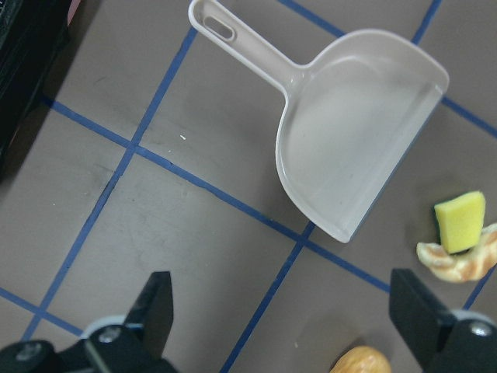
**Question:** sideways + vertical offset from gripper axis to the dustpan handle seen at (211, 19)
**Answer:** 2 inches left, 6 inches up

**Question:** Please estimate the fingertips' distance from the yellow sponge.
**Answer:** 14 inches

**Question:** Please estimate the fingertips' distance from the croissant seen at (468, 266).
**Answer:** 15 inches

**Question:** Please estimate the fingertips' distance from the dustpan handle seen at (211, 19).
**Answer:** 13 inches

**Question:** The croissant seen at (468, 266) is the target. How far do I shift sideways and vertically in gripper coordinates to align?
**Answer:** 10 inches right, 5 inches down

